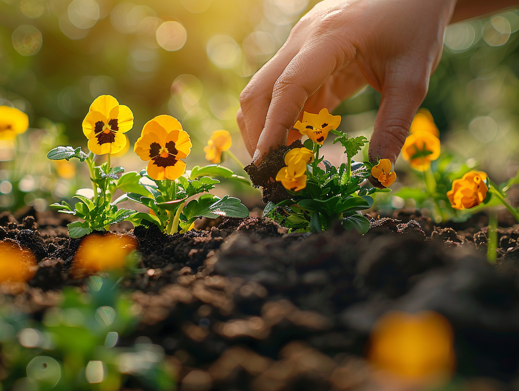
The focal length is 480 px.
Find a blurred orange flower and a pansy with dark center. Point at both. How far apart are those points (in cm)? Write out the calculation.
Blurred orange flower: pixel (413, 346), depth ≈ 18.9 cm
Pansy with dark center: pixel (163, 147), depth ≈ 32.1 cm
Difference in the image plane ≈ 15.5 cm
Depth difference = 32.1 - 18.9 = 13.2 cm
Straight-line distance = √(difference in the image plane² + depth difference²) = √(15.5² + 13.2²) = 20.4 cm
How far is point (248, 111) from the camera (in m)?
0.374
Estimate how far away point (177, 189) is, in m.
0.334
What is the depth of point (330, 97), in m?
0.463
